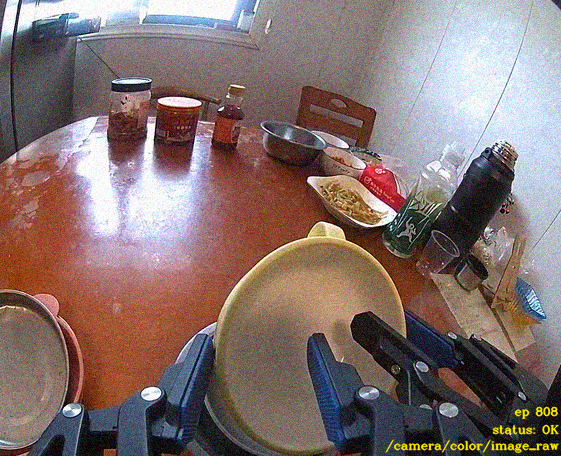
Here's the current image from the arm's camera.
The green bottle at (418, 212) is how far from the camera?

16.8 inches

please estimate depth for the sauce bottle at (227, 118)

22.0 inches

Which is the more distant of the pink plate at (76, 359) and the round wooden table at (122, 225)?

The round wooden table

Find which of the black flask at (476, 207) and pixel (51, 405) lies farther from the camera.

The black flask at (476, 207)

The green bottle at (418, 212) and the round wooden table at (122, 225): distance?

17.9 inches

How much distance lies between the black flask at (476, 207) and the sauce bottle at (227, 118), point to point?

21.2 inches

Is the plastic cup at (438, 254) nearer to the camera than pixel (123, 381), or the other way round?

Pixel (123, 381)

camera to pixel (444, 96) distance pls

35.4 inches

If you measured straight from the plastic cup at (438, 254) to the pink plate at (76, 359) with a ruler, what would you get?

20.2 inches

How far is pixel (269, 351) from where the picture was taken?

5.1 inches

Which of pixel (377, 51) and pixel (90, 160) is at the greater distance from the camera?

Pixel (377, 51)

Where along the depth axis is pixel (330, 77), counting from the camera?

54.2 inches

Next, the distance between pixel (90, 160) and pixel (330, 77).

53.1 inches

